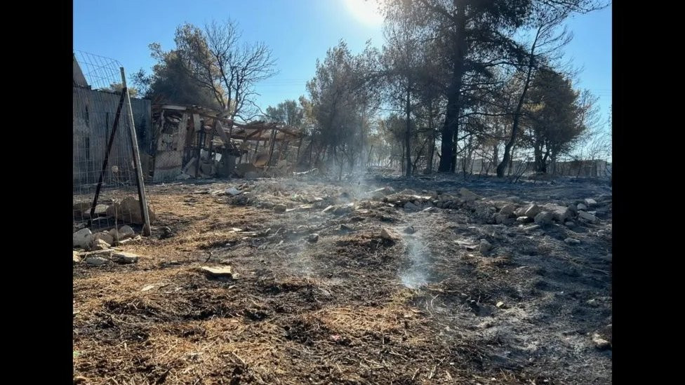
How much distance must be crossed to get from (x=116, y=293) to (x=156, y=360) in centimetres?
136

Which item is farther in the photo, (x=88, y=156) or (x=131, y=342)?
(x=88, y=156)

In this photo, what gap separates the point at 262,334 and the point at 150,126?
14.9 metres

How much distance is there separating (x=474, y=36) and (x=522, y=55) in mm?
2195

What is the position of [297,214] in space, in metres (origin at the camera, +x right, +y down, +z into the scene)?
(-0.87, 0.43, 7.32)

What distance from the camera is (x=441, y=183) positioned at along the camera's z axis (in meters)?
12.8

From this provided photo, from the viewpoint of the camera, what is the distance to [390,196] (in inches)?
322

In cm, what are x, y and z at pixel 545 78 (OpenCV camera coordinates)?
(894, -503, 1672)

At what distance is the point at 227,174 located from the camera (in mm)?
17734

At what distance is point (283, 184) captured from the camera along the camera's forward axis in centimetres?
1276

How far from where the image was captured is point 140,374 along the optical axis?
2.11 meters

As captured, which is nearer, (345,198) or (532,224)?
(532,224)

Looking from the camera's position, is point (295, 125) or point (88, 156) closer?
point (88, 156)

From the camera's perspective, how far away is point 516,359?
2473 millimetres

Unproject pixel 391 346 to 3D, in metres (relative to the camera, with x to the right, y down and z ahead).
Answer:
(0.32, 1.03, 2.52)

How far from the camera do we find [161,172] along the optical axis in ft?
51.2

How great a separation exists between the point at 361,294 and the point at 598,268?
271 centimetres

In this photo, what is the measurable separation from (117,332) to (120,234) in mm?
3509

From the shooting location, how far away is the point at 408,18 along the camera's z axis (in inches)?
677

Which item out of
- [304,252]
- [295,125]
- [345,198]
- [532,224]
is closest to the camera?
[304,252]

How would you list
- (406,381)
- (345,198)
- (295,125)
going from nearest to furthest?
(406,381)
(345,198)
(295,125)

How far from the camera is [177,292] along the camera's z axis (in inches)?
131

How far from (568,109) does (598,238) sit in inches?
737
